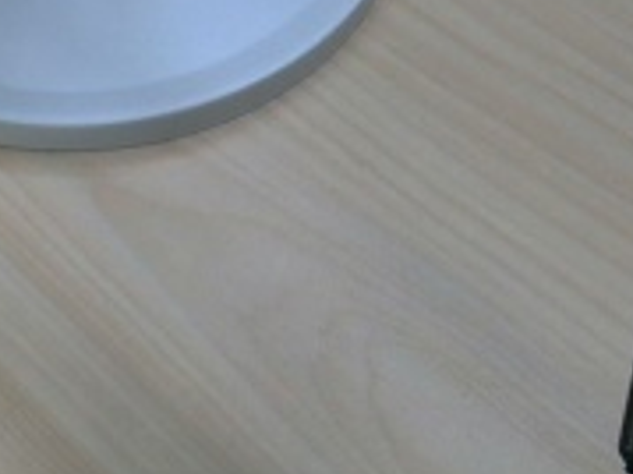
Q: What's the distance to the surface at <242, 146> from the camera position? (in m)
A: That's 0.220 meters.
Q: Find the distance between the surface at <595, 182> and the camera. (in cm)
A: 23.4 centimeters.
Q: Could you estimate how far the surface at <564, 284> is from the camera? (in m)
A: That's 0.218 meters.
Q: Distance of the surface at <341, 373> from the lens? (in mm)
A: Depth: 196 millimeters.
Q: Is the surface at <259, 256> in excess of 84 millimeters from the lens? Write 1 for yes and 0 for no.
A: 1
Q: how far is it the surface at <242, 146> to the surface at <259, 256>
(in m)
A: About 0.034 meters apart.
